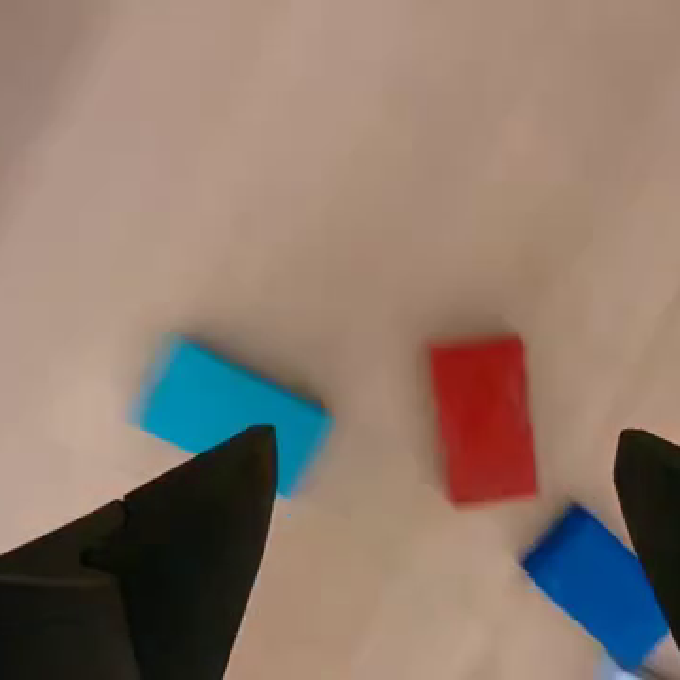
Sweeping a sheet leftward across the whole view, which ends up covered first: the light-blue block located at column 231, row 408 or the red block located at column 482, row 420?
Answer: The red block.
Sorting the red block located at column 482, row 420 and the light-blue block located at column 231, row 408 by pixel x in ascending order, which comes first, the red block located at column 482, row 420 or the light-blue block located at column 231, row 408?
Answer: The light-blue block.
